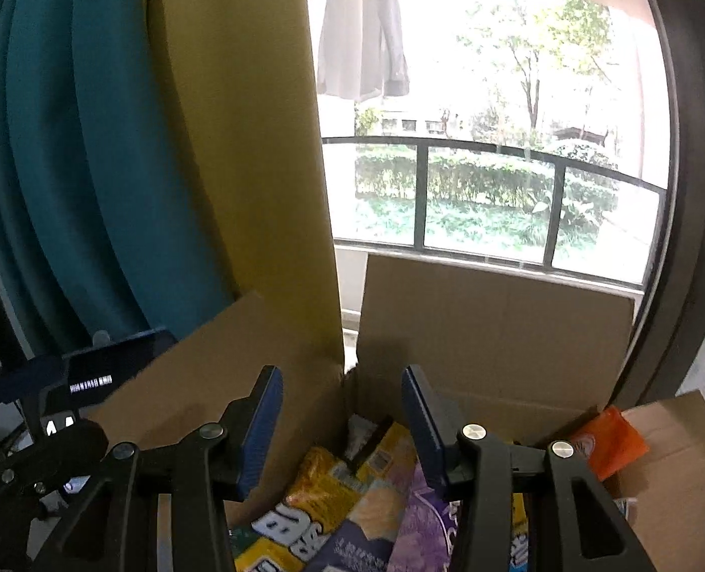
Input: Which sits closer to the camera, the balcony rail seen at (487, 203) or the purple pack seen at (416, 541), in this frame?
Output: The purple pack.
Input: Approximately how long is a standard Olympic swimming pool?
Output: A standard Olympic swimming pool is 50 meters long.
Input: depth check: the open cardboard box seen at (492, 344) vs the yellow pack seen at (326, 490), which is farther
Output: The open cardboard box.
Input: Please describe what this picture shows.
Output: A black two-fingered gripper is positioned over an open cardboard box containing colorful packages, with curtains and a bright window behind it.
Input: Depth-wise, which is further back, the point at (489, 461) or the point at (140, 157)?
Output: The point at (140, 157).
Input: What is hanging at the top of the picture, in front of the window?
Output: It is a light-colored garment.
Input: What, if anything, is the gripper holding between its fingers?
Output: The gripper does not appear to be holding anything.
